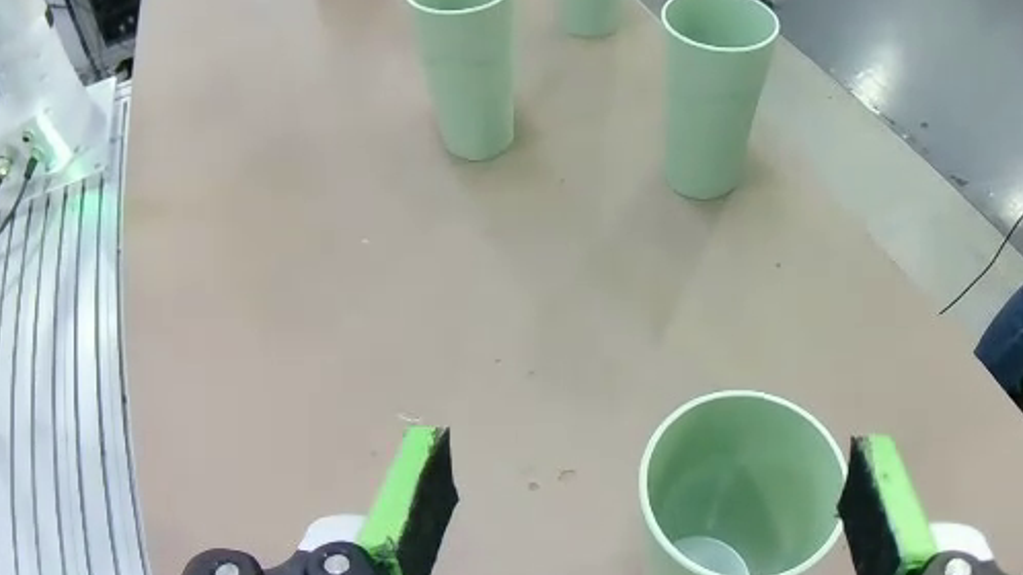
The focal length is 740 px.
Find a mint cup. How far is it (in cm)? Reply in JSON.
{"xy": [457, 25], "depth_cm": 53.7}
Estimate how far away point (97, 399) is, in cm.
62.1
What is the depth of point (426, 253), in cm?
57.8
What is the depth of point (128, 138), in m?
0.679
